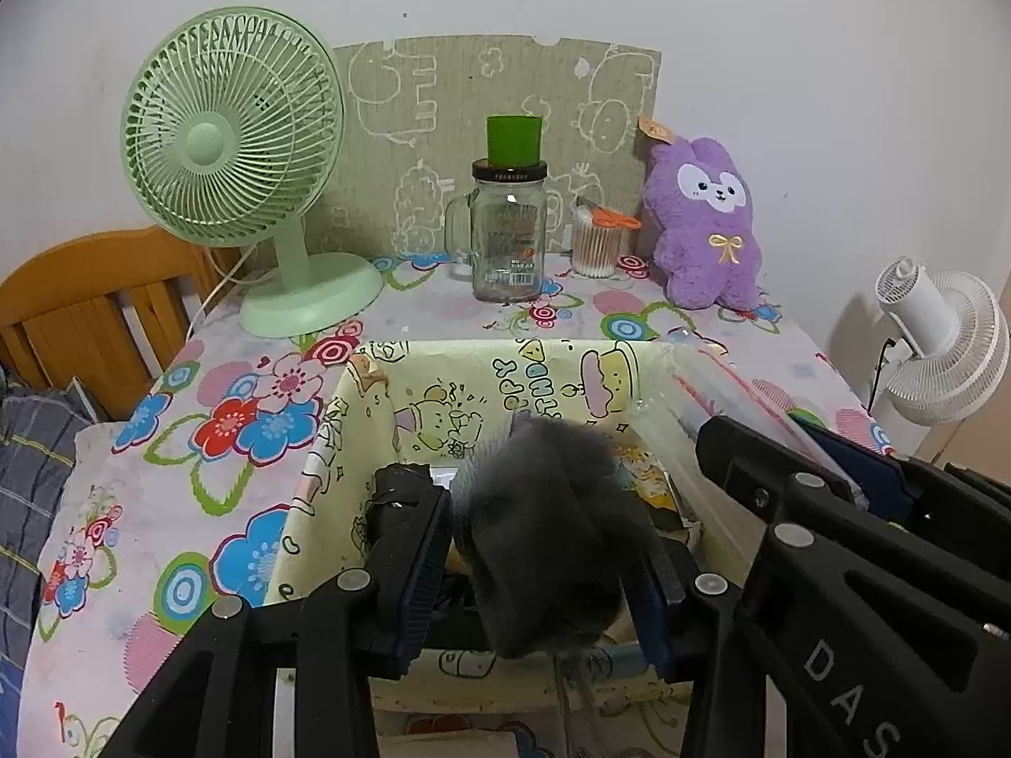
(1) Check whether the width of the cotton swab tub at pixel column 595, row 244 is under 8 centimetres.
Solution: Yes.
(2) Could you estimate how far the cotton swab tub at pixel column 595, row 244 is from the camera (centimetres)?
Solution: That's 47.8 centimetres.
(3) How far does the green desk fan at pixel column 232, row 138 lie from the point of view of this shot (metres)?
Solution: 0.231 metres or so.
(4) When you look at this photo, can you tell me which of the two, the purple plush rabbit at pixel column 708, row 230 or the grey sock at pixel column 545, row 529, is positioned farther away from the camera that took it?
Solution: The farther one is the purple plush rabbit.
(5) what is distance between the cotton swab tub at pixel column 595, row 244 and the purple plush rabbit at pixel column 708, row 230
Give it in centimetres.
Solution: About 13.1 centimetres, straight-line.
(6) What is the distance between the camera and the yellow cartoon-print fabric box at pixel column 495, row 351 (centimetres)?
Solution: Approximately 21.2 centimetres.
